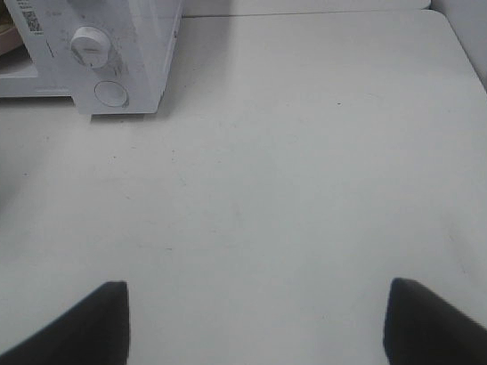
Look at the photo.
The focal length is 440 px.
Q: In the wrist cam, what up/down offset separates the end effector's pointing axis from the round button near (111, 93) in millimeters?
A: 1 millimeter up
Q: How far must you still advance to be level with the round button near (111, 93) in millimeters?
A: Roughly 409 millimeters
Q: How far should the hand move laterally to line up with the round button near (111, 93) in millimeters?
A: 154 millimeters left
